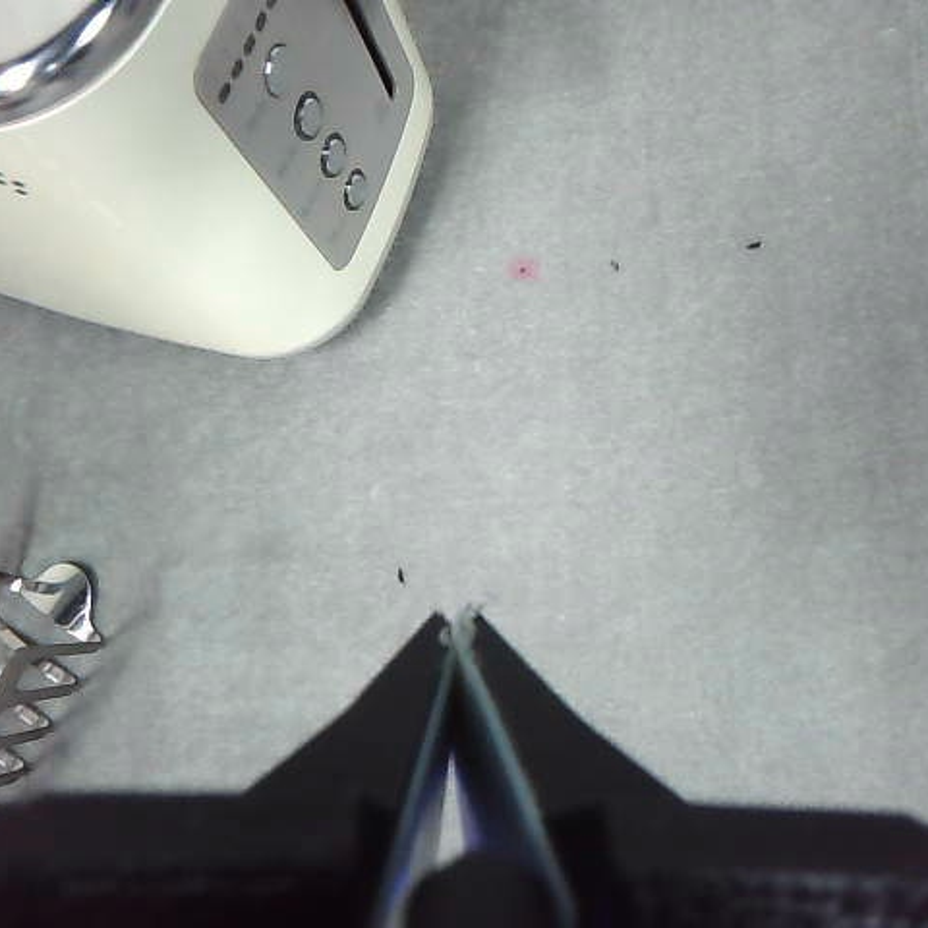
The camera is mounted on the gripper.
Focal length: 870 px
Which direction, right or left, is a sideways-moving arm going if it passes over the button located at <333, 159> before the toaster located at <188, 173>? Left
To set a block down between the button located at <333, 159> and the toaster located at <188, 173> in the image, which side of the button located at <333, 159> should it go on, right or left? Left
